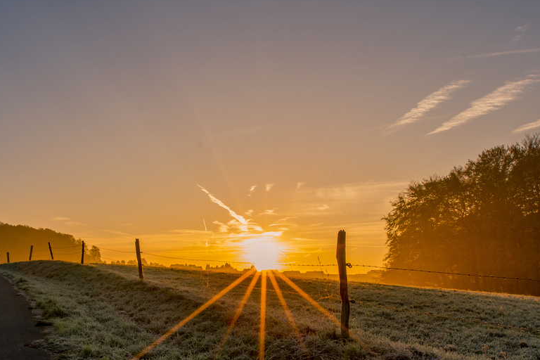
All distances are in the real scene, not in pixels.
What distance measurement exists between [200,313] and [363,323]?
4.35m

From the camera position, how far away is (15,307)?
10.1m

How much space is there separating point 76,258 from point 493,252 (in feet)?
167

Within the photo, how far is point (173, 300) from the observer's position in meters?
10.3

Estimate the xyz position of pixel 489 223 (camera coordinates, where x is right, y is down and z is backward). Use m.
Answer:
(20.05, 4.97, -41.66)

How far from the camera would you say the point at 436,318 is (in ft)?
38.6

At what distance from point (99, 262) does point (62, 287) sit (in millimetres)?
15635

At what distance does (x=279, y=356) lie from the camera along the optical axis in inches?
242

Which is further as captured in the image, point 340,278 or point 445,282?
point 445,282

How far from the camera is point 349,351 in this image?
5751 millimetres

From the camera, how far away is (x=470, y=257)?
43.1m

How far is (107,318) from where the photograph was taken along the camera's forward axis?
361 inches

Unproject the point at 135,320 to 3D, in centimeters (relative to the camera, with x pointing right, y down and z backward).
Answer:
(-362, 378, -915)

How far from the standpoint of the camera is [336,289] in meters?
15.3

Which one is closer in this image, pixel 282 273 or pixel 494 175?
pixel 282 273

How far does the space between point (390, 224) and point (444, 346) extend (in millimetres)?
46007

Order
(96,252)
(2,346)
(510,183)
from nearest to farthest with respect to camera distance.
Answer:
(2,346) < (510,183) < (96,252)

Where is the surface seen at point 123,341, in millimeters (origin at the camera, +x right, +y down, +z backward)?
(-3084, 3401, -7058)

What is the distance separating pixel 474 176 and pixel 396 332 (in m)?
40.5

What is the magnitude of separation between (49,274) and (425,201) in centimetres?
4262

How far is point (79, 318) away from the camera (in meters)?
8.70

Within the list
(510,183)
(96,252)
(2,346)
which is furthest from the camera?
(96,252)

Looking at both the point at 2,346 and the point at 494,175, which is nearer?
the point at 2,346
